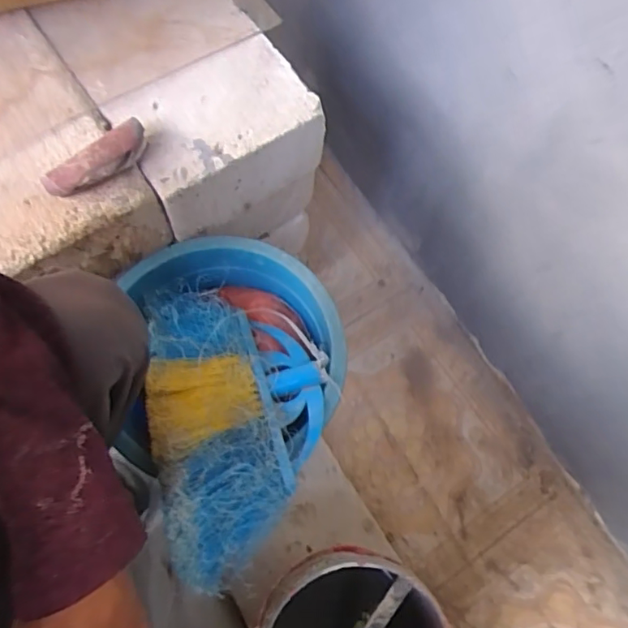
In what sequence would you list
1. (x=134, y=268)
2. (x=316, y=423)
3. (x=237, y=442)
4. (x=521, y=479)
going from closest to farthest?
(x=237, y=442) < (x=316, y=423) < (x=134, y=268) < (x=521, y=479)

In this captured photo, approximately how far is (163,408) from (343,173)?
63.5 cm

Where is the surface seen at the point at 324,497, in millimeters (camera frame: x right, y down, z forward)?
(15, 244, 702)

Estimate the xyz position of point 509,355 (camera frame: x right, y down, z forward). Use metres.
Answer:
(0.308, 0.066, 0.837)

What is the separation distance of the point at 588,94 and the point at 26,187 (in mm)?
526

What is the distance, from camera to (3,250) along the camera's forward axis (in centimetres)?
47.9

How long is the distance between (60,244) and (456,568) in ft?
2.257

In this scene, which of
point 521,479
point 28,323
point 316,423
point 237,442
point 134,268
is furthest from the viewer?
point 521,479

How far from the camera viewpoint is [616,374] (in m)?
0.622

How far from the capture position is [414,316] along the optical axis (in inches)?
36.12

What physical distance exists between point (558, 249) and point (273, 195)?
0.338 meters

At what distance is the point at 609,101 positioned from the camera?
46.7 cm

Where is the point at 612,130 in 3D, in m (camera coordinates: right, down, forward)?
(0.268, -0.165, 0.476)

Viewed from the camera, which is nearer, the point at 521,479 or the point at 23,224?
the point at 23,224

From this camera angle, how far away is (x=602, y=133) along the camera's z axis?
19.10 inches

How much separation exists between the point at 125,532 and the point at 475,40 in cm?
57.1

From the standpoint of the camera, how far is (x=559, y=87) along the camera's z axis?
50.0 centimetres

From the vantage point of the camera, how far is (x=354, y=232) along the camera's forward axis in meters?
0.972

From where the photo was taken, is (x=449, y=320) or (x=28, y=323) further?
(x=449, y=320)

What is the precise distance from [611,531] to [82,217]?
84.3 cm

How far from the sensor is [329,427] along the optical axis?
83.9cm

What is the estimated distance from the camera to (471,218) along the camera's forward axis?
73.5 centimetres

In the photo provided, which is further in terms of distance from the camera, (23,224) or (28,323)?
(23,224)
